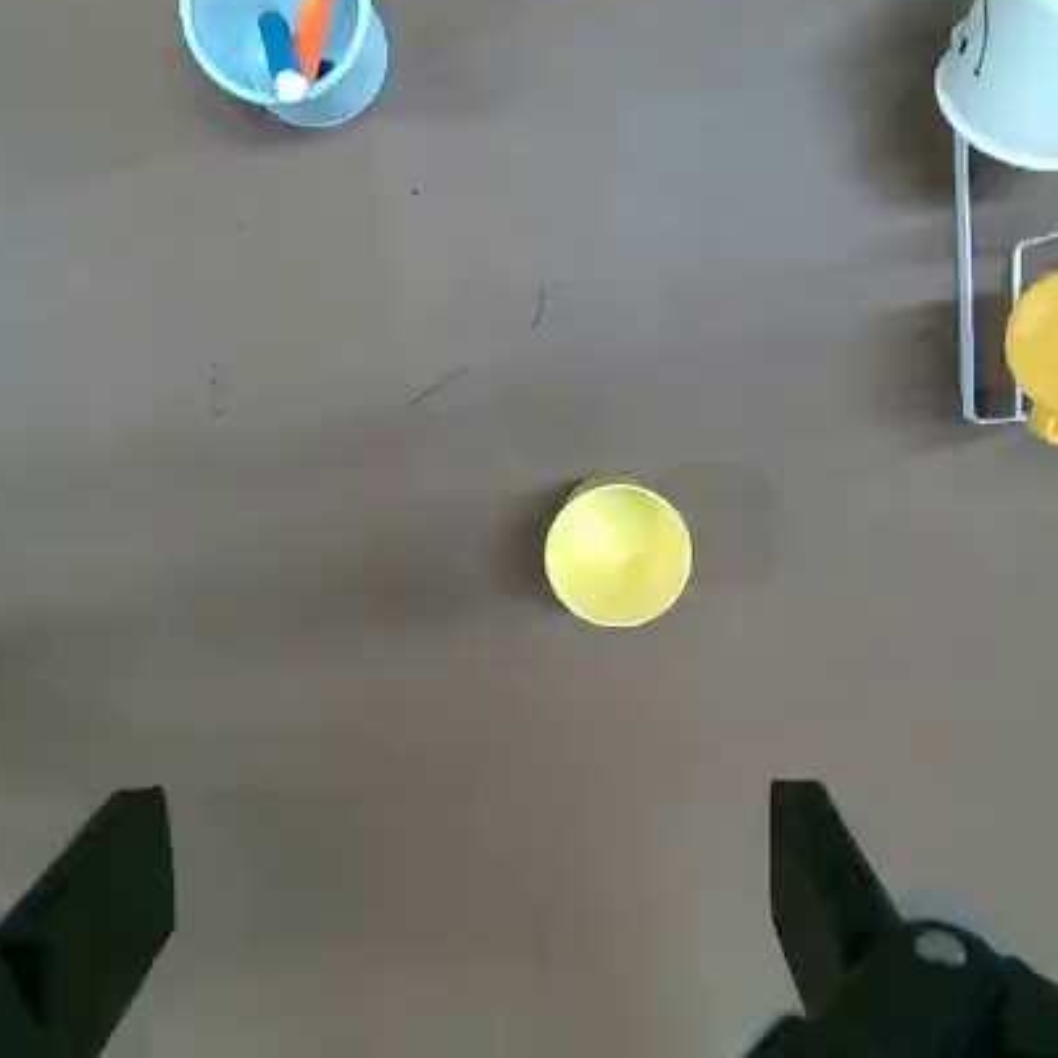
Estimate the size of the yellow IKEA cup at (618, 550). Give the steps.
True size ~ 7.6 cm
Edge pixels: (618, 480), (618, 625)
Size in pixels = 625 - 480 = 145 px
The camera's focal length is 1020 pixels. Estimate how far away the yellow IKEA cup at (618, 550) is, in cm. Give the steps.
Depth = focal length * true size / size in pixels = 1020 * 7.6 / 145 = 53.5 cm
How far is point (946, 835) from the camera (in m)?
0.64
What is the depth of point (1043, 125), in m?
0.46
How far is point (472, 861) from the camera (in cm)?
64.9
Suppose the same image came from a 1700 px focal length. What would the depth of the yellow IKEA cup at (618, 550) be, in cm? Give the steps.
Depth = focal length * true size / size in pixels = 1700 * 7.6 / 145 = 89.1 cm
